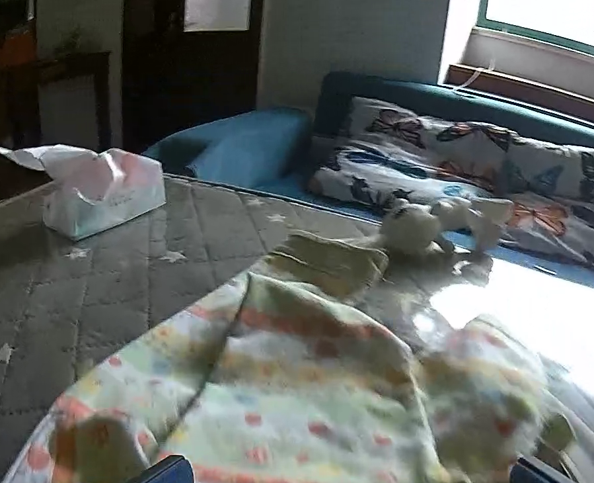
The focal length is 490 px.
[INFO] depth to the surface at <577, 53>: 1.90 m
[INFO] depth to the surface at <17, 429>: 0.24 m
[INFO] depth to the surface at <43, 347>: 0.31 m
